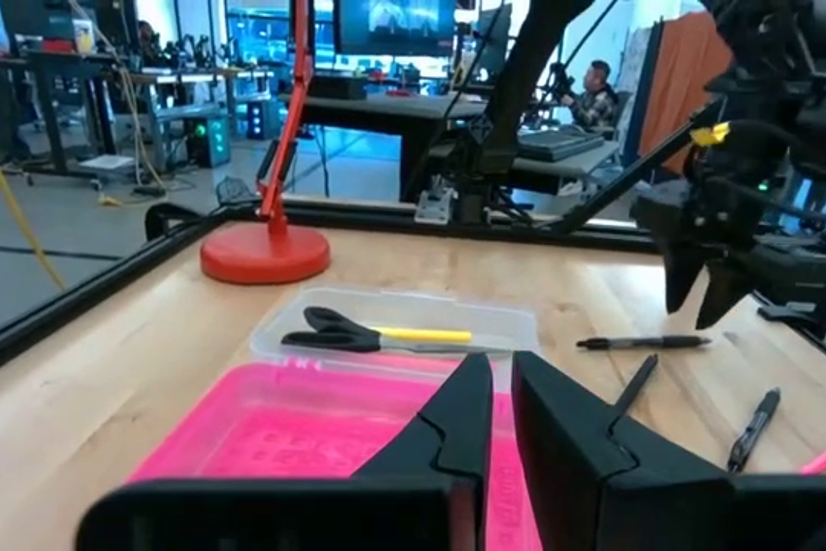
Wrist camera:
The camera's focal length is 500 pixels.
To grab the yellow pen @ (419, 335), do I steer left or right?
From what I can see, left.

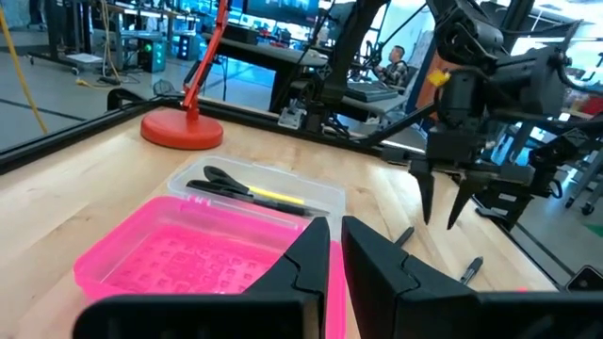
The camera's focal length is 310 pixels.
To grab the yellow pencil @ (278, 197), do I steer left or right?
From what I can see, left.

